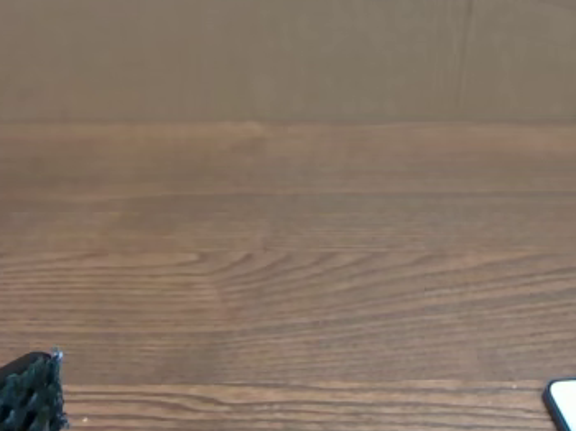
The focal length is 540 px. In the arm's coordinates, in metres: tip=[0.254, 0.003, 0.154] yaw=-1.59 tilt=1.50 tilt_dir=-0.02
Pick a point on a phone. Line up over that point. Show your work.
Phone: pixel (573, 395)
Where the gripper would land: below the image
Gap right in the image ≈ 0.139 m
Gap up in the image ≈ 0.125 m
Image right, in the arm's axes = (cos(yaw), sin(yaw)) = (cos(-1.59), sin(-1.59)) = (-0.019, -1.000)
Image up, in the arm's axes = (-sin(yaw), cos(yaw)) = (1.000, -0.019)
Move = gap right × image right + gap up × image up = 0.139 × (-0.019, -1.000) + 0.125 × (1.000, -0.019) = (0.122, -0.141) m
New position = tip + move = (0.254, 0.003) + (0.122, -0.141) = (0.376, -0.138) m
Length of the move = √(0.122² + (-0.141)²) = 0.186 m
Lined up before moving (within 0.02 m)? 0.186 ≥ 0.02, so no
